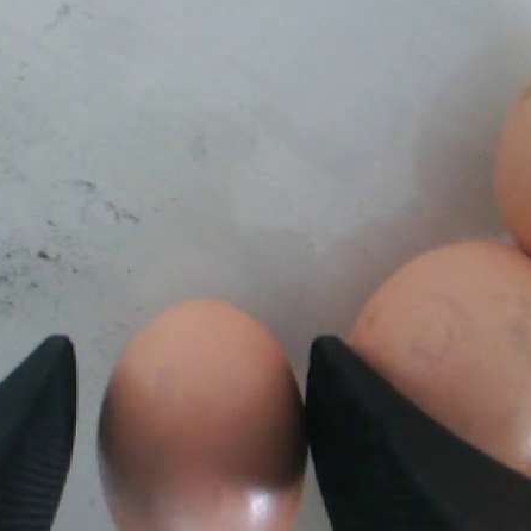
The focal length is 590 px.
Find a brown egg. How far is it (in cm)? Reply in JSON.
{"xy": [204, 448], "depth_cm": 10.1}
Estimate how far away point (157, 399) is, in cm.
10.4
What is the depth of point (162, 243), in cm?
14.0
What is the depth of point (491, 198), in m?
0.138
